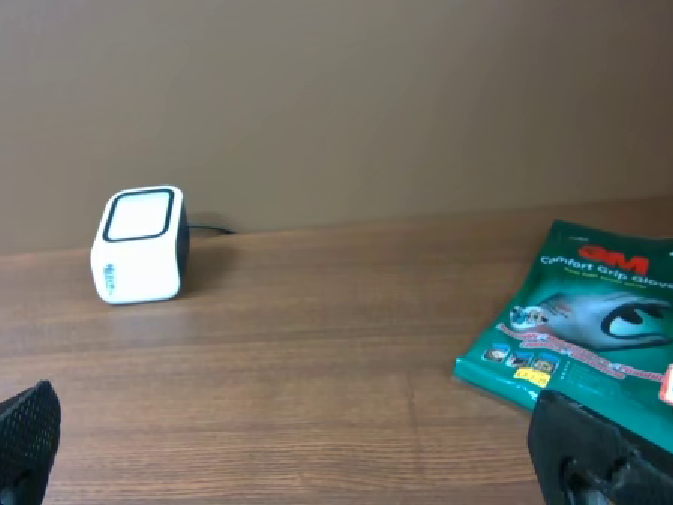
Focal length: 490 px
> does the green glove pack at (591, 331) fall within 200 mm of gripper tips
No.
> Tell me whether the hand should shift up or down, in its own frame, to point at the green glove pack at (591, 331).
Down.
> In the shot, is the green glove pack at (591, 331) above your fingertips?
Yes.
